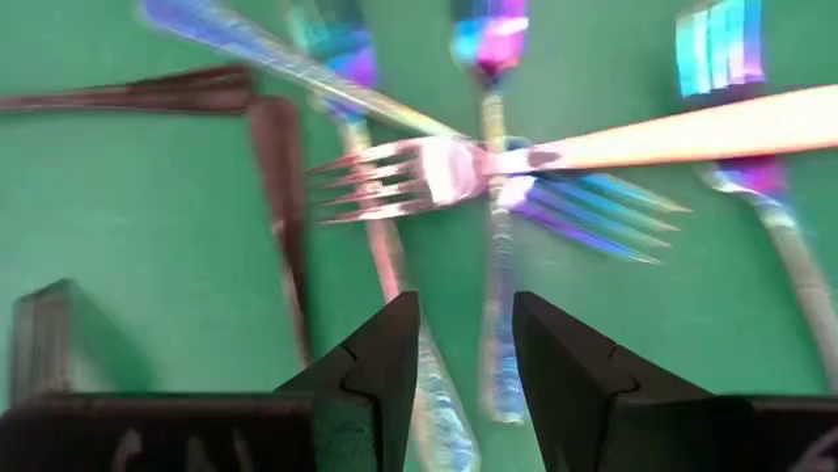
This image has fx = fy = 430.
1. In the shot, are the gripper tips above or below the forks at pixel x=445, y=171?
In the shot, the gripper tips are below the forks at pixel x=445, y=171.
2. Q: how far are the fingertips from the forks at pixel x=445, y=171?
Close to 2.3 in.
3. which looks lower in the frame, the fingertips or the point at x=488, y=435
In the frame, the point at x=488, y=435 appears lower than the fingertips.
